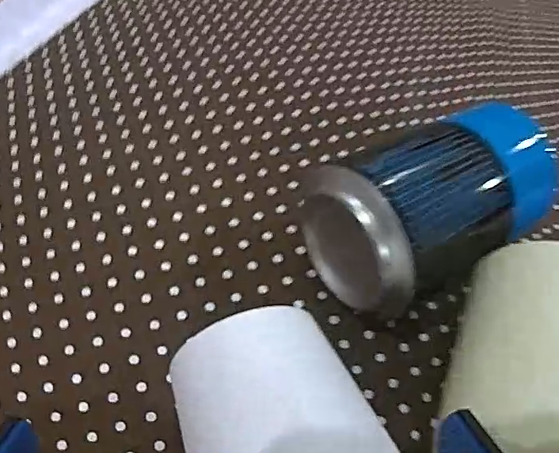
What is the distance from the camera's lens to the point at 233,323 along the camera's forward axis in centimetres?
14.1

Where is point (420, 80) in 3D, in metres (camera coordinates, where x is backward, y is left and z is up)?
(-0.313, -0.096, 0.101)

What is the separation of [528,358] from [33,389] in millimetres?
176

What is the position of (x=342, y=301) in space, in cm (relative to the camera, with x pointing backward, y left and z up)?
(-20.6, -2.7, -3.2)

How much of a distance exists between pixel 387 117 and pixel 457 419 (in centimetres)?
21.4

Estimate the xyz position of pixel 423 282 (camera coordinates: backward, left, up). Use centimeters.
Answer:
(-16.5, -5.0, -1.9)

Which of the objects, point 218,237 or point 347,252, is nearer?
point 347,252

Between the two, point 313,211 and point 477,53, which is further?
point 477,53

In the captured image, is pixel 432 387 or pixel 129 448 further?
pixel 432 387

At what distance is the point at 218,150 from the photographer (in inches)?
9.56

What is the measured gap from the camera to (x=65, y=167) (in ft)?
0.730

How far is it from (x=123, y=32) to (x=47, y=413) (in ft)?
0.795

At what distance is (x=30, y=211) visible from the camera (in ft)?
0.673

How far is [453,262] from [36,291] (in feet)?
0.544

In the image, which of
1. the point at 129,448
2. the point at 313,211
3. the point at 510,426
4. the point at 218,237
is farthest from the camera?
the point at 218,237

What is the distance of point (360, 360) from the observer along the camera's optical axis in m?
0.192

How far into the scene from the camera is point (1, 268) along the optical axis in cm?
18.6

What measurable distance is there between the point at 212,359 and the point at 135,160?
131 millimetres

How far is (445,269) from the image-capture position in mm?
169

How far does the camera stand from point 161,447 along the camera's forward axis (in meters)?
0.160

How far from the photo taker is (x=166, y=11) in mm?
312

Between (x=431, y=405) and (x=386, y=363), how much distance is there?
0.026 m

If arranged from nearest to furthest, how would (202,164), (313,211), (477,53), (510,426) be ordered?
1. (510,426)
2. (313,211)
3. (202,164)
4. (477,53)
